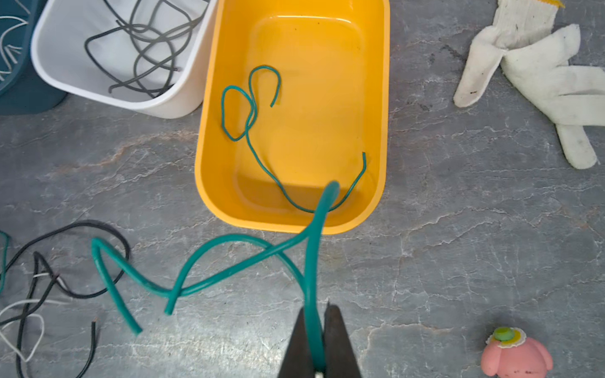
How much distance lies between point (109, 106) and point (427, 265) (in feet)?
1.271

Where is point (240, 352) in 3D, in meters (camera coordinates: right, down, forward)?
(-0.060, 0.147, 0.296)

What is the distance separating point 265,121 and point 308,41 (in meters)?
0.102

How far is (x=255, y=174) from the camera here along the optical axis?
0.305 metres

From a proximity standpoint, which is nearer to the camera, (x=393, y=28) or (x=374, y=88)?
(x=374, y=88)

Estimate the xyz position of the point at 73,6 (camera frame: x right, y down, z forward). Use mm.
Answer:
(-240, -180, 293)

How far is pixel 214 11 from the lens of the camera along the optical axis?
26.4cm

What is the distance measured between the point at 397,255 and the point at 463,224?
0.074 meters

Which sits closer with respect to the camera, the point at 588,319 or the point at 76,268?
the point at 588,319

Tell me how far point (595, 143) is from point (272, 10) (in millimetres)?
377

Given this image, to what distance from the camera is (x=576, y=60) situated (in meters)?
0.292

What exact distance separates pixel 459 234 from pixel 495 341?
0.089 m

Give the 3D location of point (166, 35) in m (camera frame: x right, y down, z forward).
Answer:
(-0.161, -0.172, 0.330)

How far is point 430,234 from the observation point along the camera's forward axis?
0.290 m

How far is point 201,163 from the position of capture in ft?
0.812

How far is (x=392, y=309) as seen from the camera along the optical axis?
287 millimetres

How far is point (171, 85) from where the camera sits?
324 millimetres

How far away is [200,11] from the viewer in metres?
0.329

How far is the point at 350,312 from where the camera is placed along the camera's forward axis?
0.952 ft

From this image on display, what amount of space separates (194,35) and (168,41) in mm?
31
